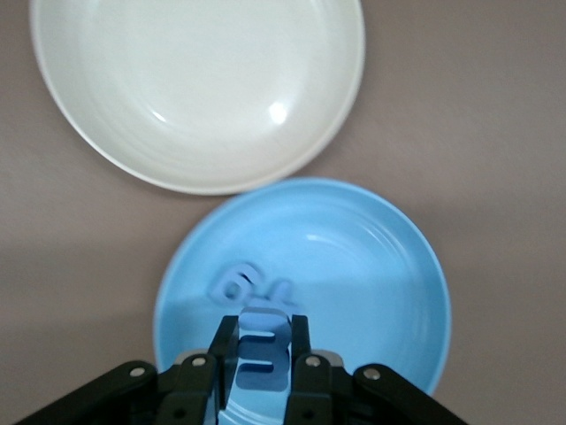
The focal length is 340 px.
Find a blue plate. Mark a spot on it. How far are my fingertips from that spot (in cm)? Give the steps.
Where the fingertips would meet: pixel (264, 346), depth ~ 16.4 cm
Blue plate: pixel (323, 245), depth ~ 24.4 cm
Forward = object depth - fingertip depth = 24.4 - 16.4 = 8.0 cm
Right of the fingertips ~ 3.7 cm
Down from the fingertips ~ -4.1 cm
Distance = sqrt(forward**2 + right**2 + down**2) = sqrt(8.0**2 + 3.7**2 + (-4.1)**2) = 9.7 cm
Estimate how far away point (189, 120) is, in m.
0.230
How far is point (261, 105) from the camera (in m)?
0.236
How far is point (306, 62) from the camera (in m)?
0.237
